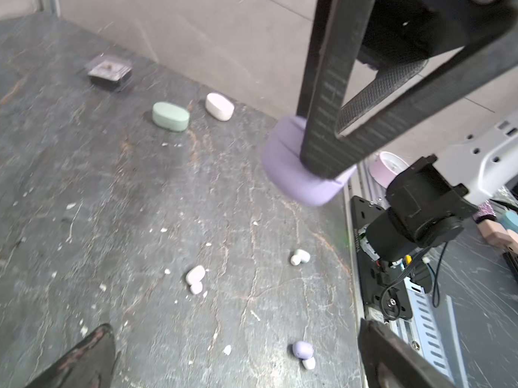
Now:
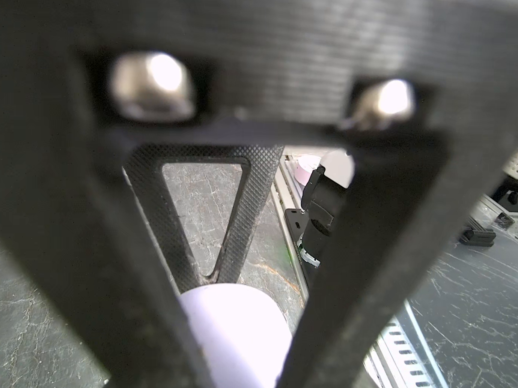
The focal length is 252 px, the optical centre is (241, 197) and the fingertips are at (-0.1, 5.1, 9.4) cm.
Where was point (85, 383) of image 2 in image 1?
[149, 264]
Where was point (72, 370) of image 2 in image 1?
[140, 249]
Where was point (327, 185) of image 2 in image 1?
[428, 176]
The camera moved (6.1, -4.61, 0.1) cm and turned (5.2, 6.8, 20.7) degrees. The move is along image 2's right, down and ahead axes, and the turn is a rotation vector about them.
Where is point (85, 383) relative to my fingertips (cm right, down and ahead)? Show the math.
Same point in image 1: (149, 264)
Lens distortion: small
Without the rotation = (149, 264) rotated by (-5.2, -6.8, -20.7) degrees = (147, 329)
Parallax in x = 147 - 85 = 62 px
Pixels from centre = 147 - 241 = -94 px
Depth = (focal length * move right - pixels from centre * move ahead) / parallax = (252 * 6.1 - (-94) * 0.1) / 62 = (1537.2 - (-9.4)) / 62 = 1546.6 / 62 = 24.9 cm
Right of the camera ~ -15.5 cm
Down from the camera ~ 17.2 cm
Offset = (right, down, depth) - fingertips = (-15.5, 17.2, 24.9) - (-0.1, 5.1, 9.4) = (-15.4, 12.1, 15.5) cm
Between the fingers? no
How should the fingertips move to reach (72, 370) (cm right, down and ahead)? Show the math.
Same point in image 1: (140, 249)
Lens distortion: small
Without the rotation = (140, 249) rotated by (-5.2, -6.8, -20.7) degrees = (132, 317)
Parallax in x = 132 - 72 = 60 px
Pixels from centre = 132 - 241 = -109 px
Depth = (focal length * move right - pixels from centre * move ahead) / parallax = (252 * 6.1 - (-109) * 0.1) / 60 = (1537.2 - (-10.9)) / 60 = 1548.1 / 60 = 25.8 cm
Right of the camera ~ -17.4 cm
Down from the camera ~ 16.6 cm
Offset = (right, down, depth) - fingertips = (-17.4, 16.6, 25.8) - (-0.1, 5.1, 9.4) = (-17.3, 11.5, 16.4) cm
Between the fingers? no
